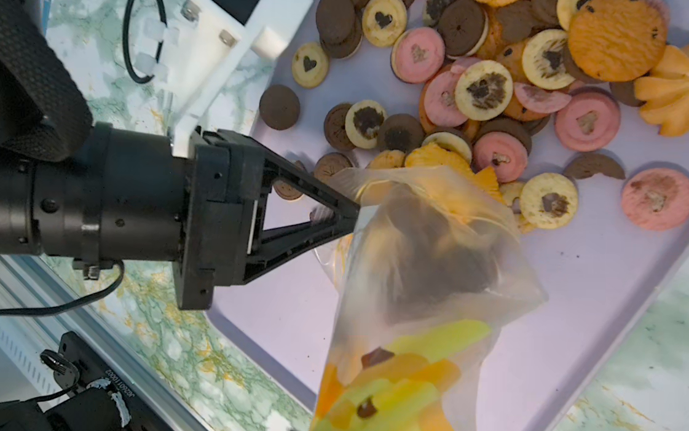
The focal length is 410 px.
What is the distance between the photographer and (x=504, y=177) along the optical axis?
26.1 centimetres

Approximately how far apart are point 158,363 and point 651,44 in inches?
17.52

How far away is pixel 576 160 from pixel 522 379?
12.8 centimetres

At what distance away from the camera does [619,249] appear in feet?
0.82

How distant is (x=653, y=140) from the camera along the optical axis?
0.24 meters

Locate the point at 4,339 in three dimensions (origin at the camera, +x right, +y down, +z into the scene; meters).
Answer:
(-0.468, 0.159, 0.508)

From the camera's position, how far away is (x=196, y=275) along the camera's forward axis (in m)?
0.17

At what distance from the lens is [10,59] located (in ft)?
0.36

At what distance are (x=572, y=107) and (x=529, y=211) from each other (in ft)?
0.19

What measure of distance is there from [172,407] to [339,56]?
0.35 metres

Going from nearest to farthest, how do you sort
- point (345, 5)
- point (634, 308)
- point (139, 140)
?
point (139, 140)
point (634, 308)
point (345, 5)

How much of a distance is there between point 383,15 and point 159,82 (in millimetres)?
159

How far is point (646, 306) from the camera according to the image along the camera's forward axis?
0.25 meters

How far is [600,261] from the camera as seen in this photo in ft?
0.84

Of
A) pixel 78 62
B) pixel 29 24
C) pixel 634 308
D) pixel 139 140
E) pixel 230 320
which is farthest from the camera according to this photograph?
pixel 78 62

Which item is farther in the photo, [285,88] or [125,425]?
[125,425]

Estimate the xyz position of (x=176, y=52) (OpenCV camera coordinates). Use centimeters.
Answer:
(-7.4, -6.6, 17.2)

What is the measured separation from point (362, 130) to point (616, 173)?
14.4cm

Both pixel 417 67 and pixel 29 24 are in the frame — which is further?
pixel 417 67

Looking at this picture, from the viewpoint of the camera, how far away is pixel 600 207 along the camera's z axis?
253 millimetres

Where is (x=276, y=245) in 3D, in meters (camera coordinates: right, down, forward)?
(-0.036, 0.014, 0.210)

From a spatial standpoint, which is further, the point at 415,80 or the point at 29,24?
the point at 415,80

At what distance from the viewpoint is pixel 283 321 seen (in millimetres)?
334
